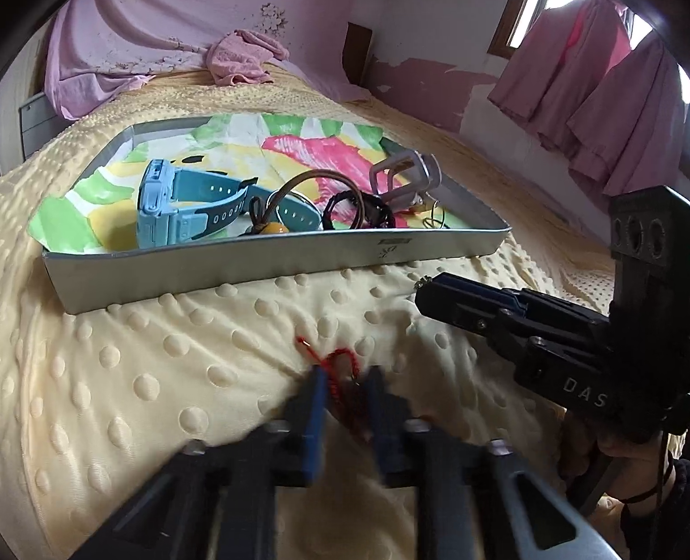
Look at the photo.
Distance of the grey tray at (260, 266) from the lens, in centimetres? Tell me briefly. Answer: The grey tray at (260, 266) sits 12.4 centimetres from the camera.
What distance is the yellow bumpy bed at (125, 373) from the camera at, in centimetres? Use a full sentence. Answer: The yellow bumpy bed at (125, 373) is at a depth of 7.5 centimetres.
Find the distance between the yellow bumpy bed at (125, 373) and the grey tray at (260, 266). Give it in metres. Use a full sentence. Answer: The distance separating the yellow bumpy bed at (125, 373) and the grey tray at (260, 266) is roughly 0.077 metres.
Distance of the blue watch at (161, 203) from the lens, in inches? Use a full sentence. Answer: In this image, the depth of the blue watch at (161, 203) is roughly 4.1 inches.
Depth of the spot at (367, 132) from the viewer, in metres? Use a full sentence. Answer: Relative to the camera, the spot at (367, 132) sits at a depth of 0.358 metres.
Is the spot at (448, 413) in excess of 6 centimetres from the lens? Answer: yes
